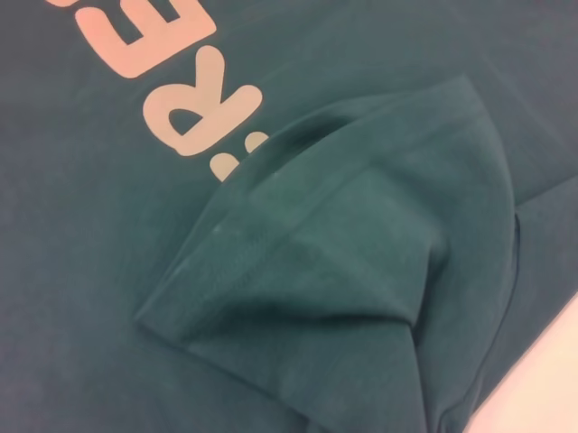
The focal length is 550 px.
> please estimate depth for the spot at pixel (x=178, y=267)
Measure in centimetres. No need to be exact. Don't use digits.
nineteen centimetres
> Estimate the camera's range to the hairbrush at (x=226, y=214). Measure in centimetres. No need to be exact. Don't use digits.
not in frame
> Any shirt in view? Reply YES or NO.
YES
